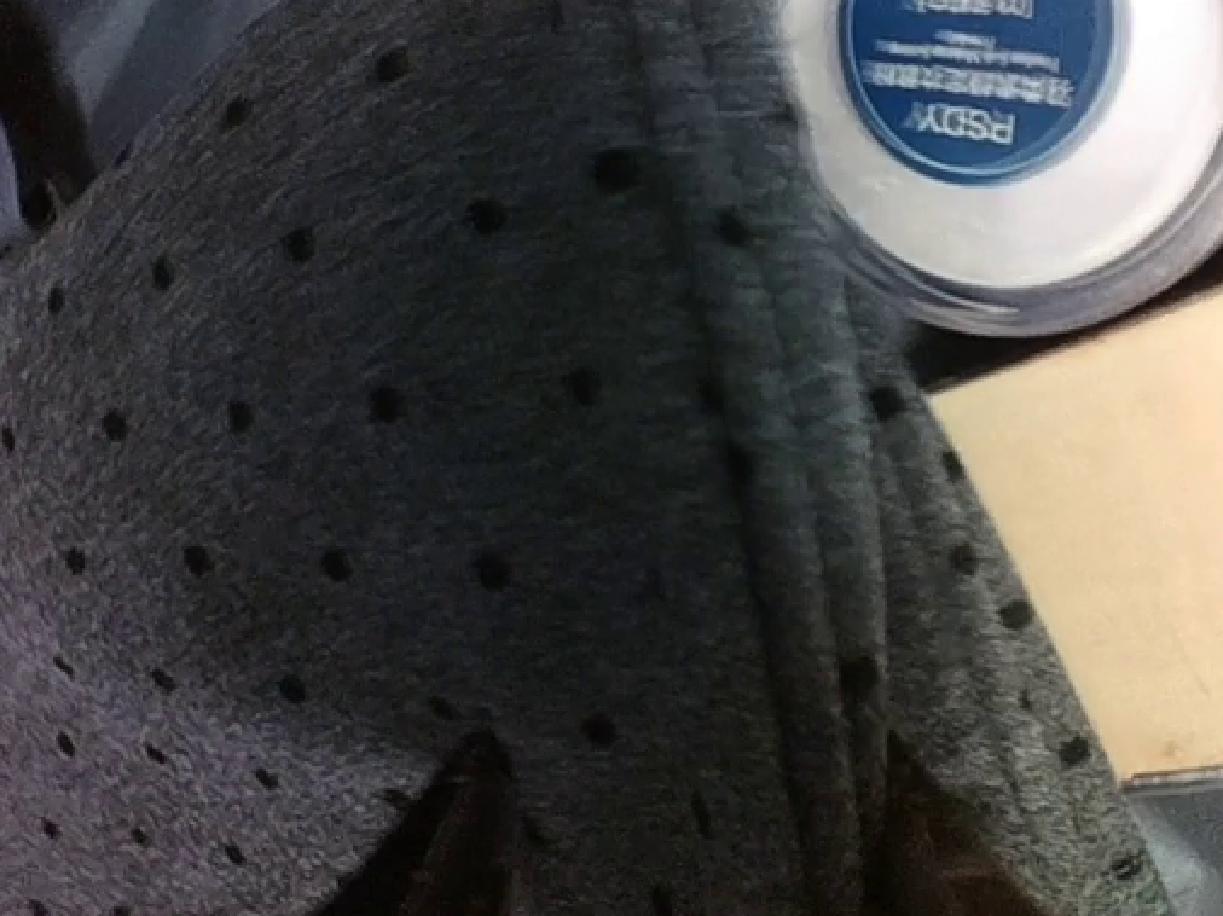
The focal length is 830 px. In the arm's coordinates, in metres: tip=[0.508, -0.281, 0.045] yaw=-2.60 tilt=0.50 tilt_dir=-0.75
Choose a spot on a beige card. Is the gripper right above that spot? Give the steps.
Beige card: pixel (1195, 557)
Where the gripper would land: (682, 775)
Gap right in the image ≈ 0.062 m
Gap up in the image ≈ 0.027 m
Image right, in the arm's axes = (cos(yaw), sin(yaw)) = (cos(-2.60), sin(-2.60)) = (-0.857, -0.516)
Image up, in the arm's axes = (-sin(yaw), cos(yaw)) = (0.516, -0.857)
Move = gap right × image right + gap up × image up = 0.062 × (-0.857, -0.516) + 0.027 × (0.516, -0.857) = (-0.039, -0.055) m
New position = tip + move = (0.508, -0.281) + (-0.039, -0.055) = (0.469, -0.336) m
Distance to move = √((-0.039)² + (-0.055)²) = 0.067 m
Lined up (within 0.02 m)? 0.067 ≥ 0.02, so no
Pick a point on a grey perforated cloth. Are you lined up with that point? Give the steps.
Grey perforated cloth: pixel (421, 460)
Where the gripper would land: (682, 775)
Gap right in the image ≈ -0.026 m
Gap up in the image ≈ 0.040 m
Image right, in the arm's axes = (cos(yaw), sin(yaw)) = (cos(-2.60), sin(-2.60)) = (-0.857, -0.516)
Image up, in the arm's axes = (-sin(yaw), cos(yaw)) = (0.516, -0.857)
Move = gap right × image right + gap up × image up = -0.026 × (-0.857, -0.516) + 0.040 × (0.516, -0.857) = (0.043, -0.021) m
New position = tip + move = (0.508, -0.281) + (0.043, -0.021) = (0.551, -0.302) m
Distance to move = √(0.043² + (-0.021)²) = 0.048 m
Lined up (within 0.02 m)? 0.048 ≥ 0.02, so no
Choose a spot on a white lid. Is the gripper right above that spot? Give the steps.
White lid: pixel (1158, 182)
Where the gripper would land: (682, 775)
Gap right in the image ≈ 0.051 m
Gap up in the image ≈ 0.069 m
Image right, in the arm's axes = (cos(yaw), sin(yaw)) = (cos(-2.60), sin(-2.60)) = (-0.857, -0.516)
Image up, in the arm's axes = (-sin(yaw), cos(yaw)) = (0.516, -0.857)
Move = gap right × image right + gap up × image up = 0.051 × (-0.857, -0.516) + 0.069 × (0.516, -0.857) = (-0.008, -0.085) m
New position = tip + move = (0.508, -0.281) + (-0.008, -0.085) = (0.500, -0.366) m
Distance to move = √((-0.008)² + (-0.085)²) = 0.085 m
Lined up (within 0.02 m)? 0.085 ≥ 0.02, so no
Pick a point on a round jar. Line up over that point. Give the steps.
Round jar: pixel (1021, 49)
Where the gripper would land: (682, 775)
Gap right in the image ≈ 0.038 m
Gap up in the image ≈ 0.082 m
Image right, in the arm's axes = (cos(yaw), sin(yaw)) = (cos(-2.60), sin(-2.60)) = (-0.857, -0.516)
Image up, in the arm's axes = (-sin(yaw), cos(yaw)) = (0.516, -0.857)
Move = gap right × image right + gap up × image up = 0.038 × (-0.857, -0.516) + 0.082 × (0.516, -0.857) = (0.010, -0.090) m
New position = tip + move = (0.508, -0.281) + (0.010, -0.090) = (0.518, -0.371) m
Distance to move = √(0.010² + (-0.090)²) = 0.091 m
Already lined up (within 0.02 m)? 0.091 ≥ 0.02, so no
